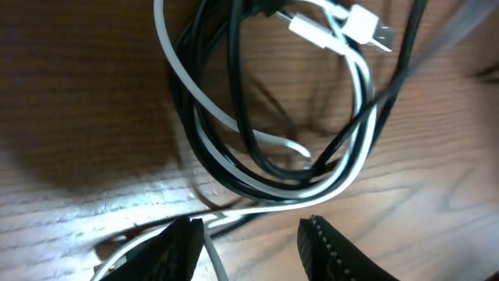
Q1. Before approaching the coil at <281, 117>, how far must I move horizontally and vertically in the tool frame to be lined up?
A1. 1.7 cm to the right / 2.4 cm up

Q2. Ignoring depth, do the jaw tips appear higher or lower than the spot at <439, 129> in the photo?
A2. Lower

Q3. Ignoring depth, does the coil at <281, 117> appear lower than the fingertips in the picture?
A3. No

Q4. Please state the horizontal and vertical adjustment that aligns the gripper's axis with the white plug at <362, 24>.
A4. 5.6 cm to the right / 6.9 cm up

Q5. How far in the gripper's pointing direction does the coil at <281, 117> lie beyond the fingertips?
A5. About 5.6 cm

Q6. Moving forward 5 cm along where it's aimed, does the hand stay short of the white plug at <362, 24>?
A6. Yes

